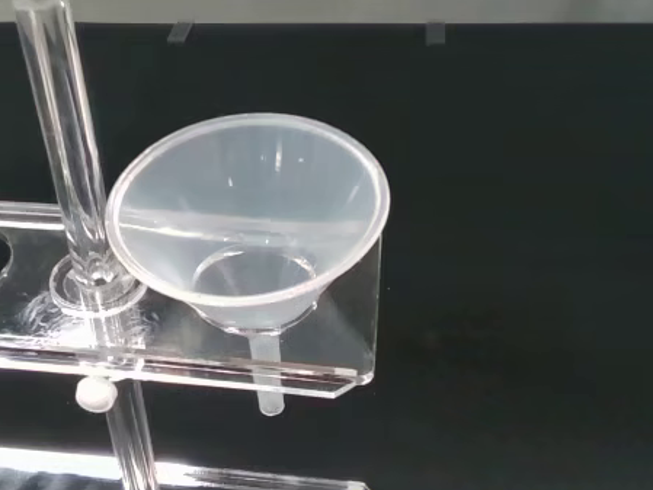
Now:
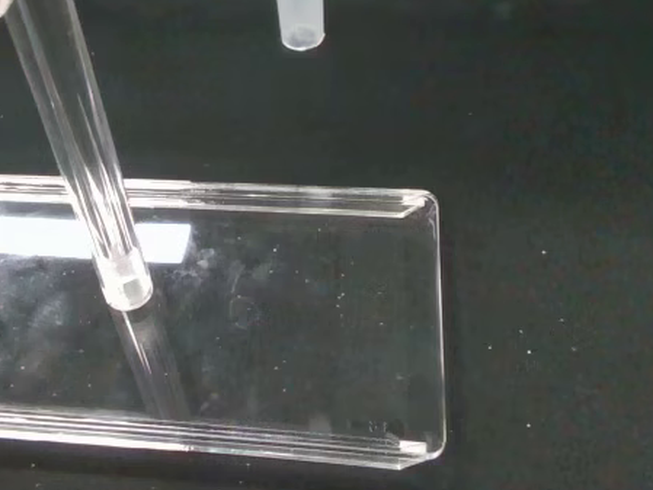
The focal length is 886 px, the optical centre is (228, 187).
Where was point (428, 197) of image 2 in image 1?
[365, 487]
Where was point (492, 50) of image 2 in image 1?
[417, 371]
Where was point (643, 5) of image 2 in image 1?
[525, 341]
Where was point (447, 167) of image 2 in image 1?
[380, 463]
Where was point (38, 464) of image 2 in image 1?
out of view
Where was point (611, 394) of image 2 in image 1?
out of view
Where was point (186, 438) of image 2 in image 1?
out of view
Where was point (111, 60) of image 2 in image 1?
hidden
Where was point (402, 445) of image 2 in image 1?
out of view
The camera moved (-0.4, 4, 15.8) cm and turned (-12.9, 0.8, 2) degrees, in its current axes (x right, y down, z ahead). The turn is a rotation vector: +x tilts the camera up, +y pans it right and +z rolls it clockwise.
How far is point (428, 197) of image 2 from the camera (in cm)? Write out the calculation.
Same point in image 1: (365, 487)
Lens distortion: small
Without the rotation = (365, 487) rotated by (12.9, -0.8, -2) degrees = (353, 272)
Disparity in x = 353 - 428 = -75 px
Pixels from centre = 353 - 228 = 125 px
Depth = (focal length · move right - pixels from centre · move ahead) / disparity = (886 · (-0.4) - 125 · 15.8) / (-75) = (-354.4 - 1975) / (-75) = -2329.4 / (-75) = 31.1 cm
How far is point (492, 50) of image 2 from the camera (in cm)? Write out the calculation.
Same point in image 1: (417, 371)
Lens distortion: small
Without the rotation = (417, 371) rotated by (12.9, -0.8, -2) degrees = (403, 162)
Disparity in y = 162 - 50 = 112 px
Pixels from centre = 162 - 187 = -25 px
Depth = (focal length · move down - pixels from centre · move ahead) / disparity = (886 · 4 - (-25) · 15.8) / 112 = (3544 - (-395)) / 112 = 3939 / 112 = 35.2 cm
